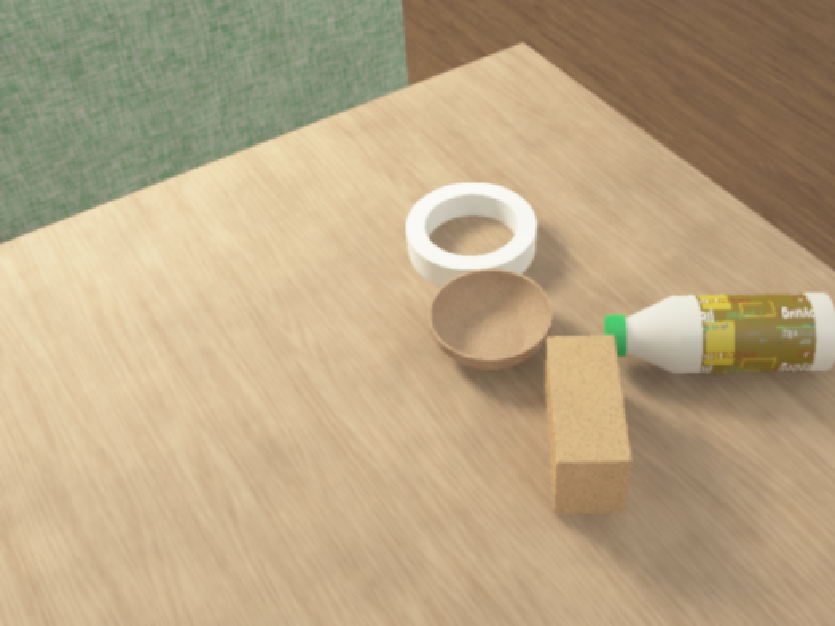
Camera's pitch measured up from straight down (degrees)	43 deg
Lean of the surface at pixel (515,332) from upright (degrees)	89 deg
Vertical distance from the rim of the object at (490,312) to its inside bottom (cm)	2.5 centimeters
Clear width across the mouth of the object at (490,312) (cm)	8.7 centimeters
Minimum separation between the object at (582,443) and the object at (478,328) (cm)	1.8 centimeters
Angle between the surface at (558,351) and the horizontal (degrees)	1 deg
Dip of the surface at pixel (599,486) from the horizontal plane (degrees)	90 deg
